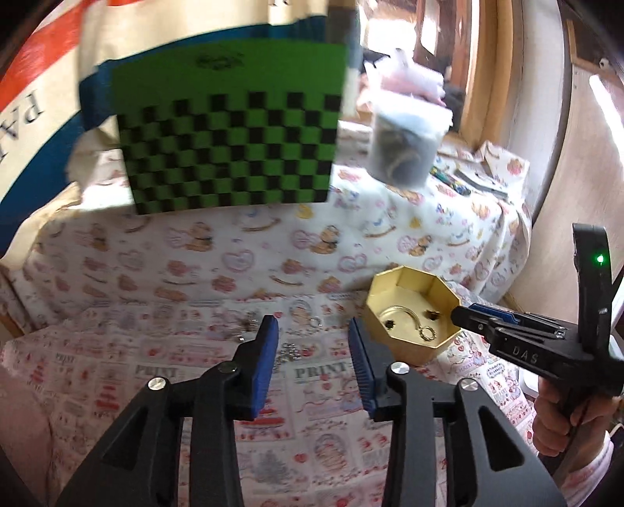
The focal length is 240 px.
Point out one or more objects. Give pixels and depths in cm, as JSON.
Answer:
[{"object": "blurred grey container", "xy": [406, 152], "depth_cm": 22.2}]

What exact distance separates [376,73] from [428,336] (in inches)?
17.03

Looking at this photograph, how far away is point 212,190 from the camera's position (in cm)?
17.3

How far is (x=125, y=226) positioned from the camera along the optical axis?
19.1cm

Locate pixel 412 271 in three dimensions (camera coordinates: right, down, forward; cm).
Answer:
(13.8, 1.5, 30.3)

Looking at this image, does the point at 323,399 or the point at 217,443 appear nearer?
the point at 217,443

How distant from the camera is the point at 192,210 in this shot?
200 millimetres

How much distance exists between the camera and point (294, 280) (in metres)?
0.29

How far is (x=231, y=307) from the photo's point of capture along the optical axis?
27.6 cm

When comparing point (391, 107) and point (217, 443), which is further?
point (391, 107)

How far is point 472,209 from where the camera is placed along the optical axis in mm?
258

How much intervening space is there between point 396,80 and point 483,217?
0.27m

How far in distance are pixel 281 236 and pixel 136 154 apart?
0.16 m

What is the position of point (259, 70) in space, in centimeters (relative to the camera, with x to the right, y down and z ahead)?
(-3.3, -12.3, 11.8)

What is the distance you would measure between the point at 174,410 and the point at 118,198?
237 mm

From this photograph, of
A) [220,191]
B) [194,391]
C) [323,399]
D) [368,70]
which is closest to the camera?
[194,391]

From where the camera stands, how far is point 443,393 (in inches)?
2.51

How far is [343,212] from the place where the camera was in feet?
0.78
